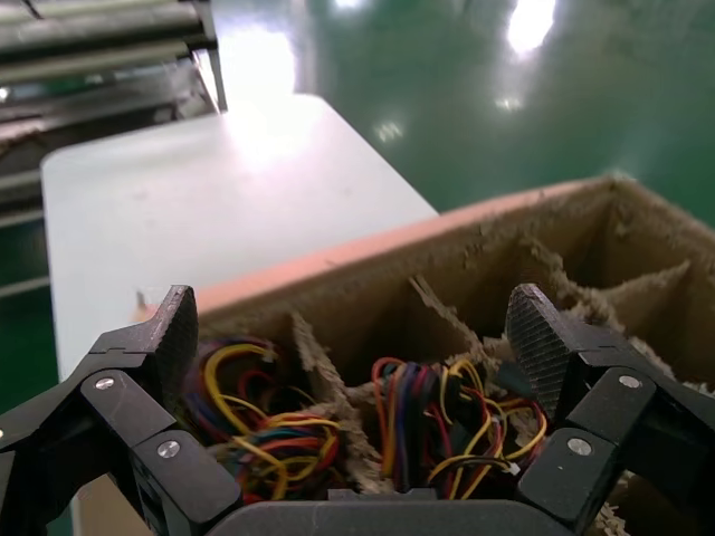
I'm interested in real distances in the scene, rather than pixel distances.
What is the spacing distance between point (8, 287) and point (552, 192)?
5.884ft

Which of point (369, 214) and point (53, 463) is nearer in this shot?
point (53, 463)

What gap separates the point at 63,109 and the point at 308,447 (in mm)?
1833

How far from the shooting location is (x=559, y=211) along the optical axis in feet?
1.222

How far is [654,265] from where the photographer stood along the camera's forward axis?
369mm

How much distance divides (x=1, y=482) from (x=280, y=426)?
0.560 ft

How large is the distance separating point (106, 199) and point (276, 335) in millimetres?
623

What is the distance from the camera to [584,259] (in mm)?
412

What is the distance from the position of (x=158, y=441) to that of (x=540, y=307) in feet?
0.336

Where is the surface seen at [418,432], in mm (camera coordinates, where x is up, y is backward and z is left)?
(-76, -225, -27)

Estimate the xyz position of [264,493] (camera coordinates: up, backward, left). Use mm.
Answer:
(-101, -215, 42)

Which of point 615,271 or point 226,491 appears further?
point 615,271

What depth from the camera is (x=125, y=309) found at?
2.042ft

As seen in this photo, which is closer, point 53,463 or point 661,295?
point 53,463

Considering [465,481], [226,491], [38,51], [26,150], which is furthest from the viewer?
[26,150]

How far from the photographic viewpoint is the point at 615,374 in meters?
0.105

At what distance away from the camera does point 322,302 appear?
1.032 feet

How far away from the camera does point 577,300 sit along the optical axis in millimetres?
323

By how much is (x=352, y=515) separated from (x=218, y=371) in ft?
0.692

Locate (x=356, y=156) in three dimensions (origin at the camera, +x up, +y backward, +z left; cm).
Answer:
(20.2, -89.2, 0.3)

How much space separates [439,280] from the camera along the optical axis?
0.354 metres

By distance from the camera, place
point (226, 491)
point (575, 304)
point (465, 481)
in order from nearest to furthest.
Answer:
1. point (226, 491)
2. point (465, 481)
3. point (575, 304)

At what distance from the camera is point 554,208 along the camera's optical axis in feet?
1.213
